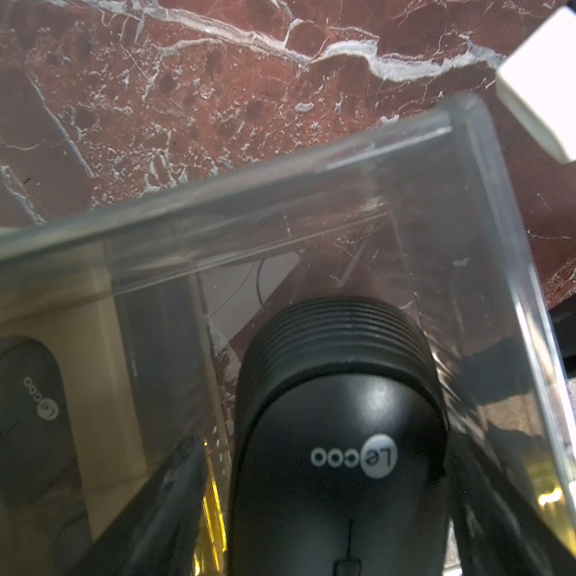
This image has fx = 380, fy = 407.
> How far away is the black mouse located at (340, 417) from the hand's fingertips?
approximately 0.6 in
